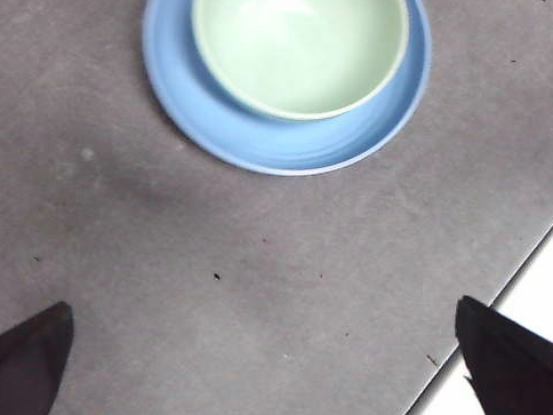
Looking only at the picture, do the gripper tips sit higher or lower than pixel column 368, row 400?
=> higher
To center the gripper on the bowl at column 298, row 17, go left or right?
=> right
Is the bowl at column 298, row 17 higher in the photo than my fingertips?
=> yes
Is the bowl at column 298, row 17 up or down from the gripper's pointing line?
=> up
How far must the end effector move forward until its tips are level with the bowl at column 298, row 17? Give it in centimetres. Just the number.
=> 34.8
